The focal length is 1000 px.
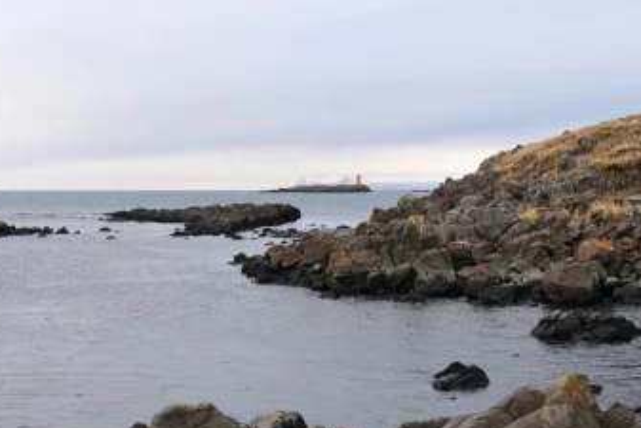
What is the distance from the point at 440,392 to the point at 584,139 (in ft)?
139

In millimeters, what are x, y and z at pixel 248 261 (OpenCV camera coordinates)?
(-4212, 2721, 58697)

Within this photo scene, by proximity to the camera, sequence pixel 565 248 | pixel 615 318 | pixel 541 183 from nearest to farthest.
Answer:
pixel 615 318 < pixel 565 248 < pixel 541 183

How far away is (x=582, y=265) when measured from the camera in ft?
130

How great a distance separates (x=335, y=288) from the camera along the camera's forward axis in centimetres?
4693

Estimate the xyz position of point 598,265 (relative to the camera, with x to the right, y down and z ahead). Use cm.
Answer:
(1121, 203, 4057)

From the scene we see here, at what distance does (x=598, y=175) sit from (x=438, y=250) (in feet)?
47.3

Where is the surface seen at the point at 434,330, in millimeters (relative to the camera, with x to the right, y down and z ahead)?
(3903, 3921, 34523)

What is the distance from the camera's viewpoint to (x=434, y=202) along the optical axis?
65106 millimetres

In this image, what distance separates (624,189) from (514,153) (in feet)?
56.3

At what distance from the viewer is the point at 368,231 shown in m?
57.2

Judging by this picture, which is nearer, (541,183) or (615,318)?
(615,318)

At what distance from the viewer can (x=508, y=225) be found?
2011 inches

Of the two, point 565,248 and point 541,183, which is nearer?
point 565,248

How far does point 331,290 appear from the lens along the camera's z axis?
1850 inches

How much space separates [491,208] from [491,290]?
12710mm

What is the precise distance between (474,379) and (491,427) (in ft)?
28.7

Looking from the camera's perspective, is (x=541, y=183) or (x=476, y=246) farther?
(x=541, y=183)

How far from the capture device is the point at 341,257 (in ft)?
163

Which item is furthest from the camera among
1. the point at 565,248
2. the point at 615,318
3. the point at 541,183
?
the point at 541,183

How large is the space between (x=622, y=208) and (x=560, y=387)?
3501 centimetres

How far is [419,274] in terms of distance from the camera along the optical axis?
45.1m

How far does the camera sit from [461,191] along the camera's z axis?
6586cm
